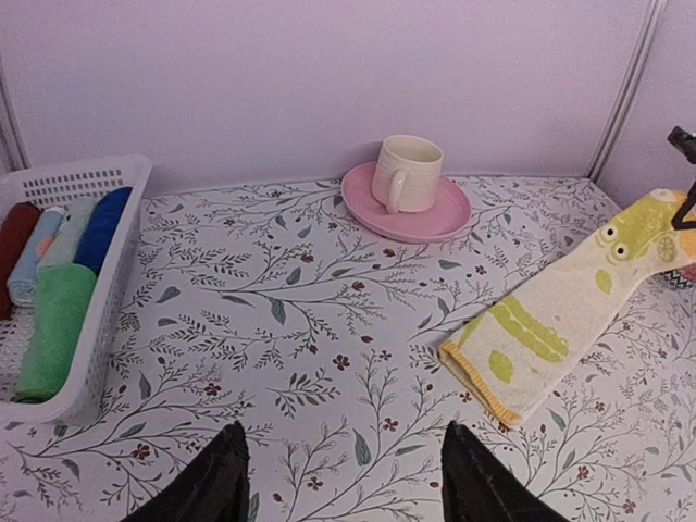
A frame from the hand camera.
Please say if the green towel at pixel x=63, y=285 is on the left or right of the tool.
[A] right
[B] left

B

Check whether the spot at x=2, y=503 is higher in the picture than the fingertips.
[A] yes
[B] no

B

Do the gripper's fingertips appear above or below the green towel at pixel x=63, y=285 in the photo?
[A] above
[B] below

B

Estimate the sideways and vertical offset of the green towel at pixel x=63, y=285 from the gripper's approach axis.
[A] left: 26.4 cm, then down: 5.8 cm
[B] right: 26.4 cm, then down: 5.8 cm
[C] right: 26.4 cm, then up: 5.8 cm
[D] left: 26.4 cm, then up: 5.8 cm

A

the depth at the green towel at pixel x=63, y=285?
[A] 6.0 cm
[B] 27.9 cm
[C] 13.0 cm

B

